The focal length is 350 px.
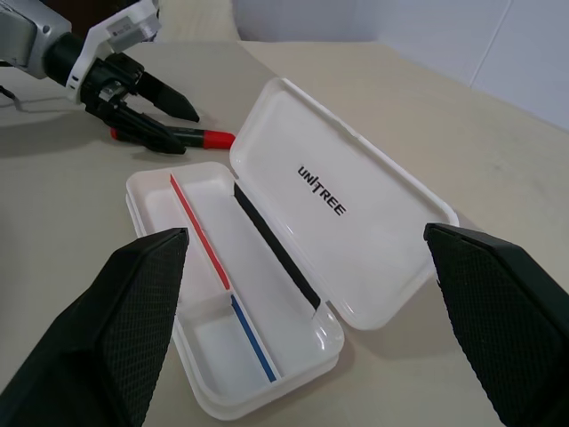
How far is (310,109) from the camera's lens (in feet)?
0.880

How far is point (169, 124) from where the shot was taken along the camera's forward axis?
1.353 feet

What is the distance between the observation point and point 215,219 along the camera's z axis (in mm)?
291

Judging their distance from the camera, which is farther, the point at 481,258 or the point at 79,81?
the point at 79,81

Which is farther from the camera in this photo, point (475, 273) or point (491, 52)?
point (491, 52)

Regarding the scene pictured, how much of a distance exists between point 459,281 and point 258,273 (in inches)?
7.03

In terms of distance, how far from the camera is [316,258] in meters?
0.251

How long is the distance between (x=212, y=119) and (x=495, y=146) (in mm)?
420

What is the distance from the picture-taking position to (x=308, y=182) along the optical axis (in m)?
0.264

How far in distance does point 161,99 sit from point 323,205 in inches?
9.86

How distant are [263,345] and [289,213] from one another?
0.337 feet

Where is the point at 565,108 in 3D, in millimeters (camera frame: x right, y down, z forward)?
(517, -189, 624)

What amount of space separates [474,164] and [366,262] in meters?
0.335

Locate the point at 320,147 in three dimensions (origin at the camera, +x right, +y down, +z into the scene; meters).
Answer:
(0.030, -0.049, 0.259)

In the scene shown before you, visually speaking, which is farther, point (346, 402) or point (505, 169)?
point (505, 169)

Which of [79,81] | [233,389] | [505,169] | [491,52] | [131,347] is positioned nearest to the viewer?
[131,347]

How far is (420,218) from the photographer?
0.660 feet

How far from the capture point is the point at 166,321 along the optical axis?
3.23 inches

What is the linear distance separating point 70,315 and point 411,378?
0.678 ft

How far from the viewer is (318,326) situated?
0.223 meters

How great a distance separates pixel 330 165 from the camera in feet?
0.827

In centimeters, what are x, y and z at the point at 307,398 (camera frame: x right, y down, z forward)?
(1.6, 10.3, 19.3)

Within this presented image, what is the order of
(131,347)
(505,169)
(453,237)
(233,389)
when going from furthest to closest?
1. (505,169)
2. (233,389)
3. (453,237)
4. (131,347)
